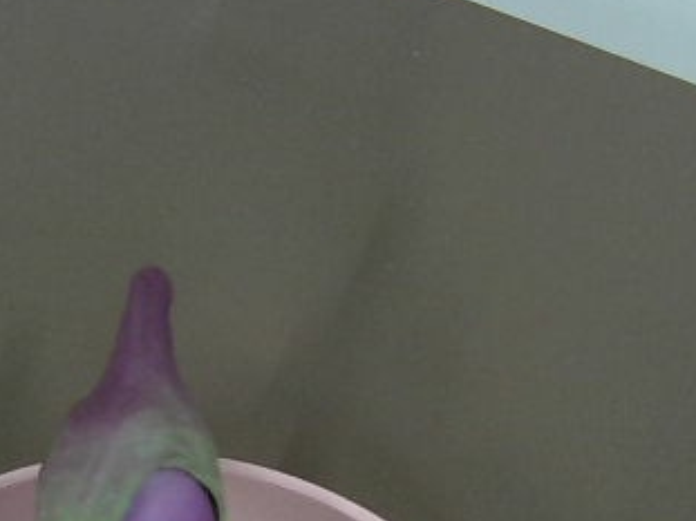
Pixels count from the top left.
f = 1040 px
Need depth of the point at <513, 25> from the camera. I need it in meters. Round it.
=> It's roughly 0.27 m from the lens.
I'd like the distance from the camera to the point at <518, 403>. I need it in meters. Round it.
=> Maybe 0.25 m.
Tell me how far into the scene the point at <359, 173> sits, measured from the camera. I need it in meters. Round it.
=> The camera is 0.27 m from the point at <359, 173>.
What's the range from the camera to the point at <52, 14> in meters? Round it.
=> It's about 0.27 m away.
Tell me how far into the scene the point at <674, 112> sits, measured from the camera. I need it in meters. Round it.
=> Maybe 0.27 m.
